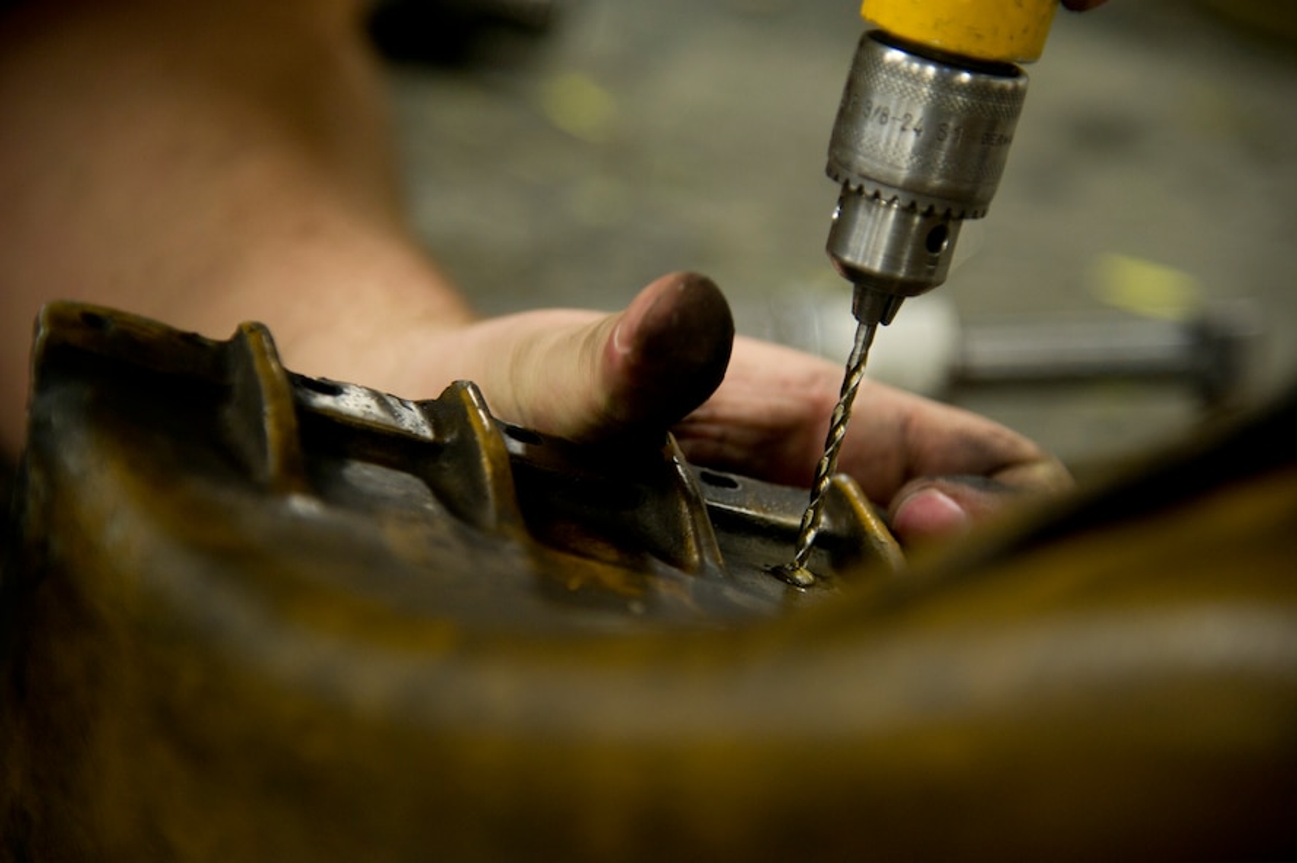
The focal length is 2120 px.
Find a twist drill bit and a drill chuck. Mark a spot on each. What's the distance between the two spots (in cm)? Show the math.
Twist drill bit: pixel (828, 460), depth ≈ 45.9 cm
Drill chuck: pixel (915, 165), depth ≈ 41.4 cm
Gap across the image ≈ 6.0 cm
Depth gap = 45.9 - 41.4 = 4.5 cm
Total distance = √(gap across the image² + depth gap²) = √(6.0² + 4.5²) = 7.5 cm
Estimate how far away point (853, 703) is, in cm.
29.3
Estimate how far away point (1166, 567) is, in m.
0.284
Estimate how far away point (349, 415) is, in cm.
40.3
